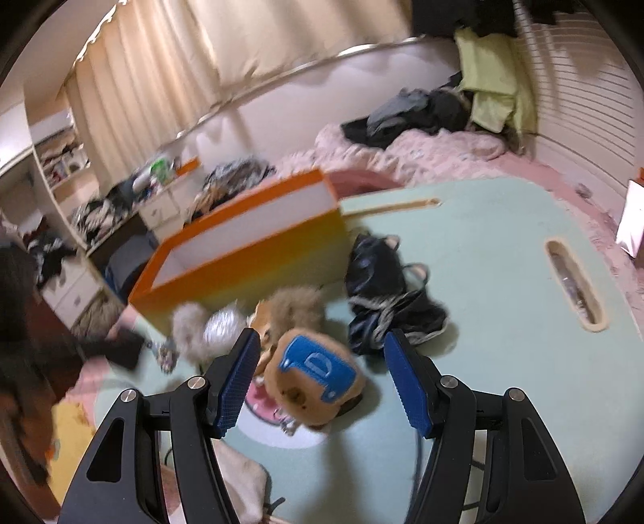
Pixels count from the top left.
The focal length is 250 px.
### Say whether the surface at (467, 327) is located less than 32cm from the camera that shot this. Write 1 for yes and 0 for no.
1

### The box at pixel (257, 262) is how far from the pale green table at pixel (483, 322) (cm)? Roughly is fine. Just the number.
18

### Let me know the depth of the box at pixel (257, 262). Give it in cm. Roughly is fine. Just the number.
20

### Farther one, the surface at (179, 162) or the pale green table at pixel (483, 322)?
surface at (179, 162)

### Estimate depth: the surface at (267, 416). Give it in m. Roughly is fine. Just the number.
0.15

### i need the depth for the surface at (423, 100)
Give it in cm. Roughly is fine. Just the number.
84

